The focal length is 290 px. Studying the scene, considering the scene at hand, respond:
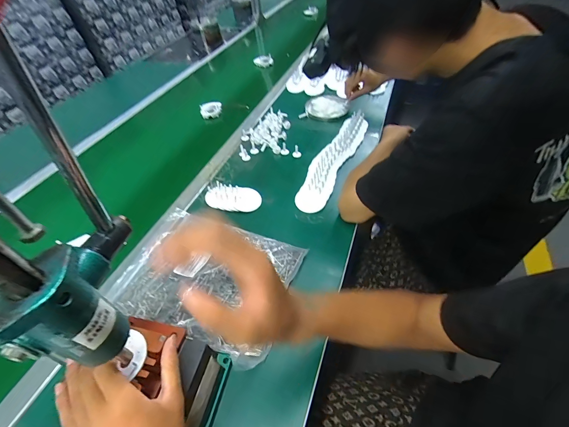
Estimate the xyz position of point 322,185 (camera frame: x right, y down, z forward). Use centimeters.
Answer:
(8.0, -6.0, 60.6)

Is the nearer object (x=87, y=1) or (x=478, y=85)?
(x=478, y=85)

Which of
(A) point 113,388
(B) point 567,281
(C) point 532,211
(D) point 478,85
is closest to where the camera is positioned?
(B) point 567,281

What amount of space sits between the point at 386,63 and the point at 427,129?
0.148 metres

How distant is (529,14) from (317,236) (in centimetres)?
46.2

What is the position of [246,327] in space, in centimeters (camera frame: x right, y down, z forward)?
(-2.8, 8.4, 21.4)

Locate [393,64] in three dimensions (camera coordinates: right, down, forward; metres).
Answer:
(0.175, -0.241, 0.460)

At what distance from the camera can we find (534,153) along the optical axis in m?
0.378

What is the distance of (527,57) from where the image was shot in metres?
0.352

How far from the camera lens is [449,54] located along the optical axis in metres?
0.400

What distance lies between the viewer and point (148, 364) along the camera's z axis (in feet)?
1.004

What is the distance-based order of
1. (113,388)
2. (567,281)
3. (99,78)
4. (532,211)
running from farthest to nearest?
1. (99,78)
2. (532,211)
3. (113,388)
4. (567,281)

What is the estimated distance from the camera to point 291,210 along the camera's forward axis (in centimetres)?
58.7

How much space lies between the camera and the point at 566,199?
46.0cm

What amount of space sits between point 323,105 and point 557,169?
1.889 ft

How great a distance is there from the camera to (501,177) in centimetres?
40.6

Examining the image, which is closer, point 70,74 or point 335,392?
point 335,392

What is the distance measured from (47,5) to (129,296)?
8.239ft

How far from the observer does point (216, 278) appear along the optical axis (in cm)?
21.1

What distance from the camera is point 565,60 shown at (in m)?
0.376

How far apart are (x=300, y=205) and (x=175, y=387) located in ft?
1.230

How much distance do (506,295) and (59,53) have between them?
2.830m

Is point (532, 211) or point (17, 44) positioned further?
point (17, 44)
